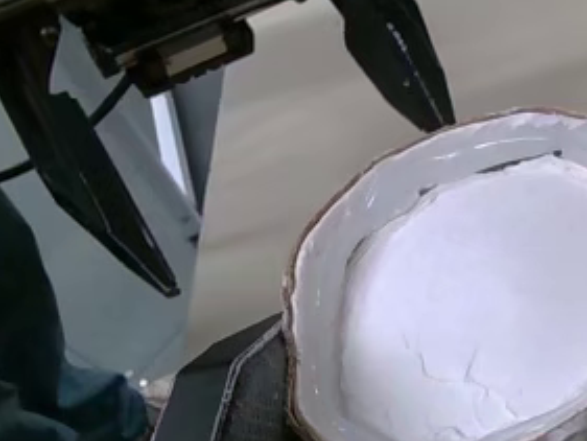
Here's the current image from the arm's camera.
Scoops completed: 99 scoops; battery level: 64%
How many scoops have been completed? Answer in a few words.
99 scoops
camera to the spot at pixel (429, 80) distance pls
0.213 m
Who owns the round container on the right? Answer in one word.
Unknown
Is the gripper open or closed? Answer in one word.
Open
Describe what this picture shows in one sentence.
A close view past dark gripper fingers shows a round white container with a brownish rim, filled with a cracked white substance, above a pale surface.
